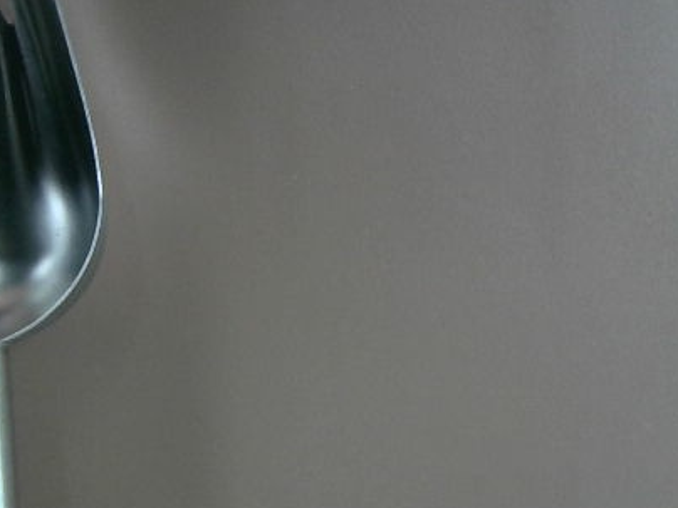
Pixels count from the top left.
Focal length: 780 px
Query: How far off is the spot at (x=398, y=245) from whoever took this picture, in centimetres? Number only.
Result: 30.0
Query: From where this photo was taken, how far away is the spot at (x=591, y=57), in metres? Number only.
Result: 0.289
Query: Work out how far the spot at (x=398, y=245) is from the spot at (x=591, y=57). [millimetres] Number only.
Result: 102
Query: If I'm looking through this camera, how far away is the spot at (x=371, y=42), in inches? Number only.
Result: 11.5
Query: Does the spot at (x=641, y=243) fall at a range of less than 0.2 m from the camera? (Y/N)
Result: N
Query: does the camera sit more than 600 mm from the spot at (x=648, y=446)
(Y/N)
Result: N
